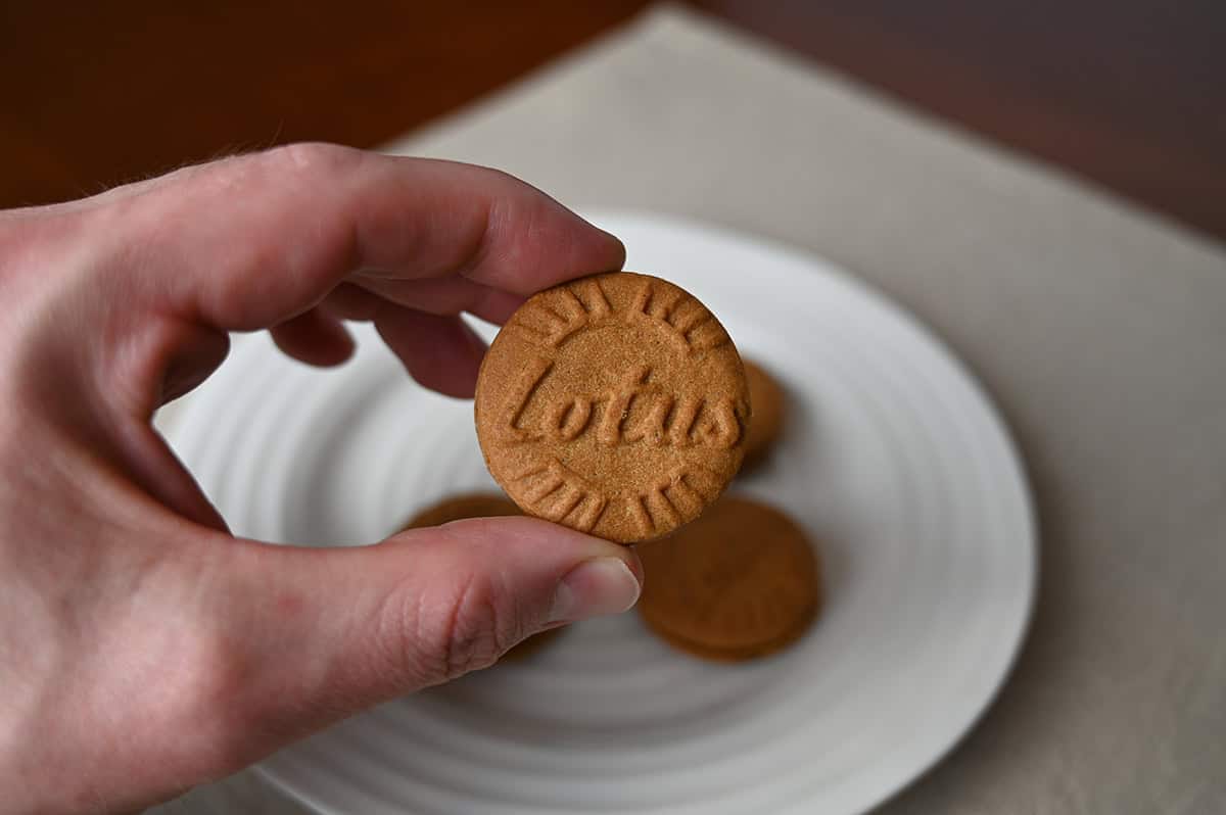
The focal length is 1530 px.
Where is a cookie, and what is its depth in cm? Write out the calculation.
Position in the image: (612, 406)
Opposite edges: (477, 378), (744, 436)
Size in pixels = √((744 - 477)² + (436 - 378)²) = 273 px
Real size ≈ 4.4 cm
Distance from the camera = focal length × real size / size in pixels = 1530 × 4.4 / 273 = 24.7 cm
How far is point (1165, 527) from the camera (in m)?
0.323
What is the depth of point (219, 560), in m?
0.217
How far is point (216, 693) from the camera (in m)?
0.213
